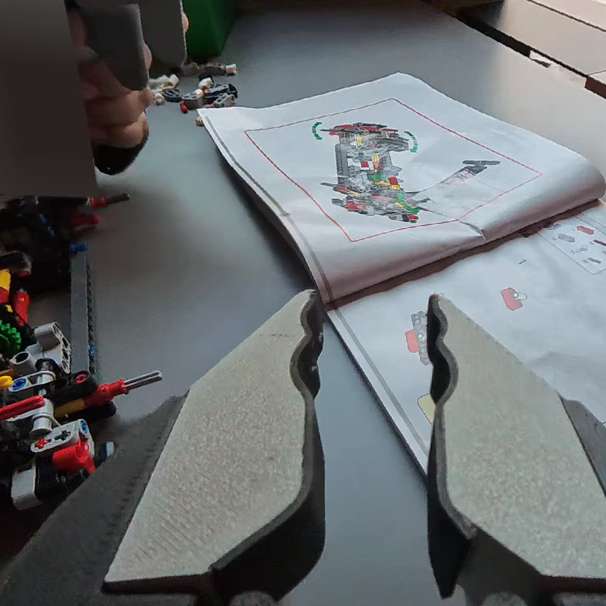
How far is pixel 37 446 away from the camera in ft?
0.639

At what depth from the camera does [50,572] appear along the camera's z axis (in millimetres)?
66

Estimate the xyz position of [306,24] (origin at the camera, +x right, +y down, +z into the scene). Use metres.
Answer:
(0.015, -0.336, 0.639)

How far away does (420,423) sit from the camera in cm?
19.2

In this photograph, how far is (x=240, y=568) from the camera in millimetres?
64

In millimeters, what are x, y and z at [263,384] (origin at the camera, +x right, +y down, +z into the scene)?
(-7, 17, 99)

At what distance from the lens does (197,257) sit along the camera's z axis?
12.26 inches

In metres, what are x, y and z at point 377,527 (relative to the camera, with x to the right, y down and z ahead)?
(0.029, 0.083, 0.168)

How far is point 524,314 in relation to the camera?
0.225 meters

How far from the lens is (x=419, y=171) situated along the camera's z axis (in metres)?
0.328

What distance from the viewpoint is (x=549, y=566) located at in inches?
2.24

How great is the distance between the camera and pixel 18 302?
28.7 cm
